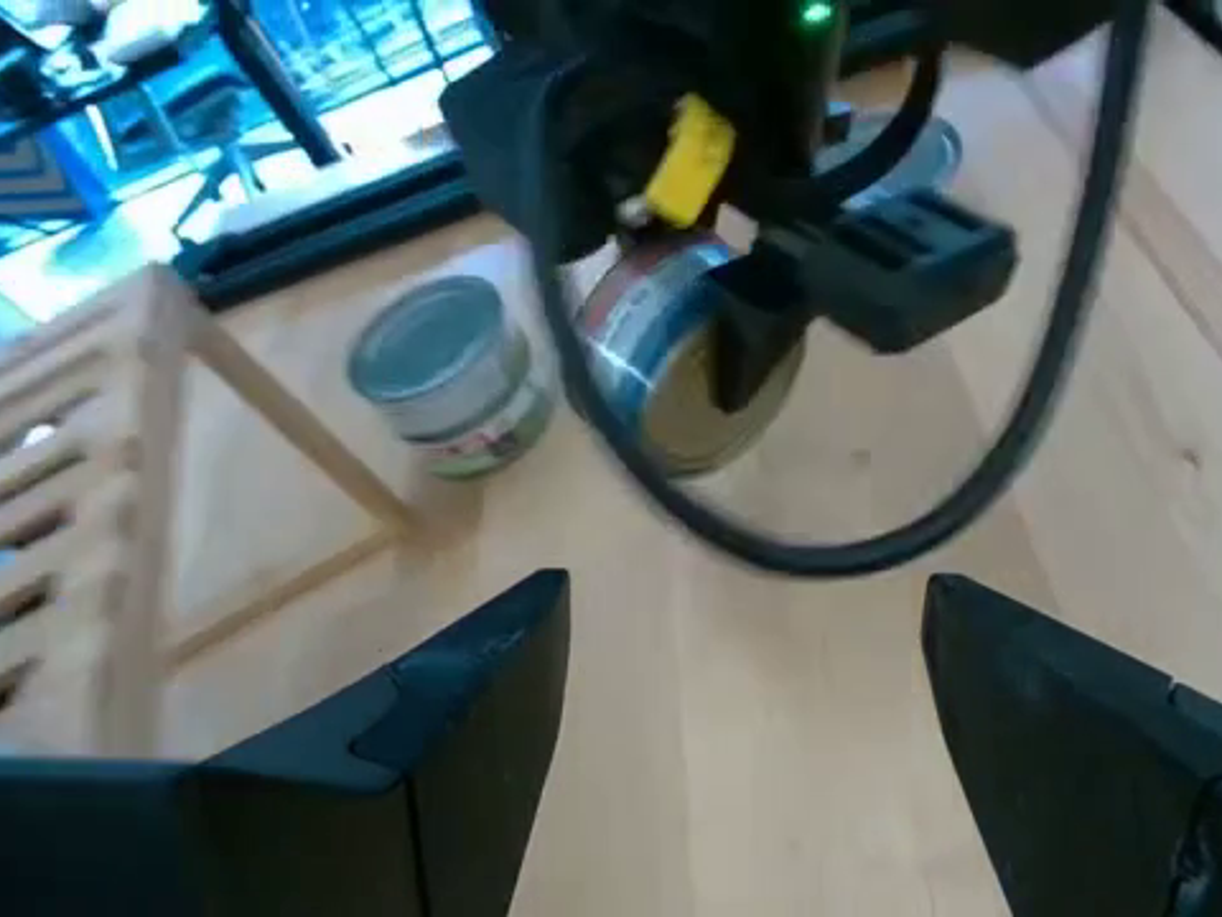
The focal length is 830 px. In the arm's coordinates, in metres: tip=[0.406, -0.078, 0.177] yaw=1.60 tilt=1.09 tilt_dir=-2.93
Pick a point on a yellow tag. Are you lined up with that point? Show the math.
Yellow tag: at (693, 166)
Going straight down, the gripper lands: below the picture
Error right in the picture ≈ -0.010 m
Error up in the picture ≈ 0.140 m
Picture right, in the arm's axes = (cos(yaw), sin(yaw)) = (cos(1.60), sin(1.60)) = (-0.029, 1.000)
Picture up, in the arm's axes = (-sin(yaw), cos(yaw)) = (-1.000, -0.029)
Move = error right · picture right + error up · picture up = -0.010 · (-0.029, 1.000) + 0.140 · (-1.000, -0.029) = (-0.140, -0.014) m
Goal = tip + move = (0.406, -0.078) + (-0.140, -0.014) = (0.266, -0.092) m
Distance to move = √((-0.140)² + (-0.014)²) = 0.141 m
Lined up (within 0.02 m)? 0.141 ≥ 0.02, so no
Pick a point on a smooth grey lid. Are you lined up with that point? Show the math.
Smooth grey lid: at (439, 329)
Going straight down, the gripper lands: below the picture
Error right in the picture ≈ -0.173 m
Error up in the picture ≈ 0.257 m
Picture right, in the arm's axes = (cos(yaw), sin(yaw)) = (cos(1.60), sin(1.60)) = (-0.029, 1.000)
Picture up, in the arm's axes = (-sin(yaw), cos(yaw)) = (-1.000, -0.029)
Move = error right · picture right + error up · picture up = -0.173 · (-0.029, 1.000) + 0.257 · (-1.000, -0.029) = (-0.252, -0.180) m
Goal = tip + move = (0.406, -0.078) + (-0.252, -0.180) = (0.154, -0.258) m
Distance to move = √((-0.252)² + (-0.180)²) = 0.310 m
Lined up (within 0.02 m)? 0.310 ≥ 0.02, so no
